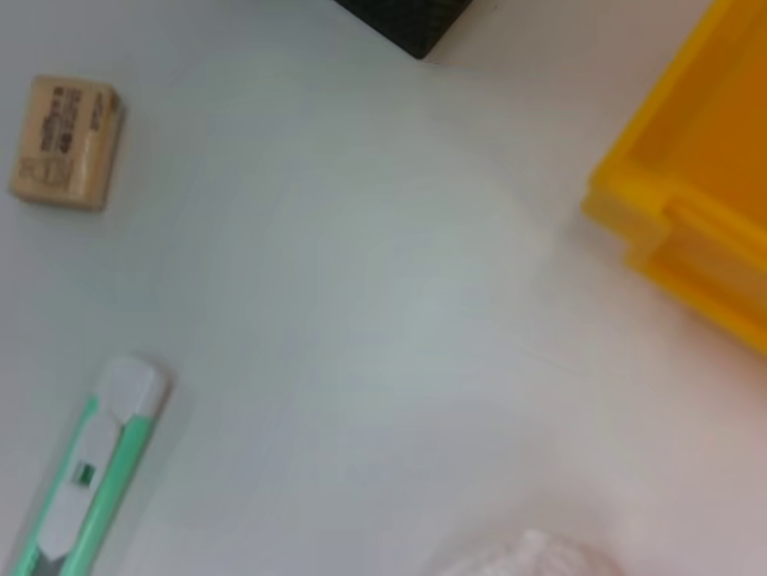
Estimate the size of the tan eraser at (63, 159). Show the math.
Physical size ≈ 3.3 cm
Opposite edges: (55, 204), (79, 79)
Apparent size = sqrt((79 - 55)^2 + (204 - 79)^2) = 127 px
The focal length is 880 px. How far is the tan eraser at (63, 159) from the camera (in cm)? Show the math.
Depth = focal length * physical size / apparent size = 880 * 3.3 / 127 = 22.9 cm
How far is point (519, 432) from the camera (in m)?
0.21
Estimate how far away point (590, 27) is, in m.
0.23
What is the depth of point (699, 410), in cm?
20.9
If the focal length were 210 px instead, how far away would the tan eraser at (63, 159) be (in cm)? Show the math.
Depth = focal length * physical size / apparent size = 210 * 3.3 / 127 = 5.5 cm
